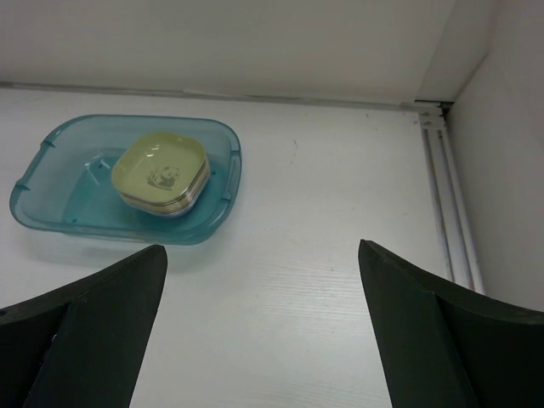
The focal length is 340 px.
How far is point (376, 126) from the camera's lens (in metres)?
0.72

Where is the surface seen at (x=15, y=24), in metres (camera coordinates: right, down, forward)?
(-0.550, -0.388, 0.710)

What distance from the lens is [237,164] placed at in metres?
0.57

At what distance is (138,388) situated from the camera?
0.46 m

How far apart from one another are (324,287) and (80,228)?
1.286 ft

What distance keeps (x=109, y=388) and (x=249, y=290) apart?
439mm

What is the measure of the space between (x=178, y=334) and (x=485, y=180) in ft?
1.88

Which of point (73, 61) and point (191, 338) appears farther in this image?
point (73, 61)

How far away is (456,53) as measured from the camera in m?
0.66

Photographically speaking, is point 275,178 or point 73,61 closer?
point 275,178

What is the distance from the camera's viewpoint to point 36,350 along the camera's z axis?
0.224 feet

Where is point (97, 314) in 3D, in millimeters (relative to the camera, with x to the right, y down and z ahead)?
(-48, 30, 91)

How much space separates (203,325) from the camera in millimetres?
501

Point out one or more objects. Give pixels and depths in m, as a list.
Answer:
- teal plastic bin (65,198): 0.631 m
- metal rail (441,213): 0.602 m
- plates (162,176): 0.598 m

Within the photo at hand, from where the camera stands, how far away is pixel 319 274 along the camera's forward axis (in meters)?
0.54

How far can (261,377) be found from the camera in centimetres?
46.1

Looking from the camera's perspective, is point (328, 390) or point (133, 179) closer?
point (328, 390)

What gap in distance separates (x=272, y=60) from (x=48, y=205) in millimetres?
525
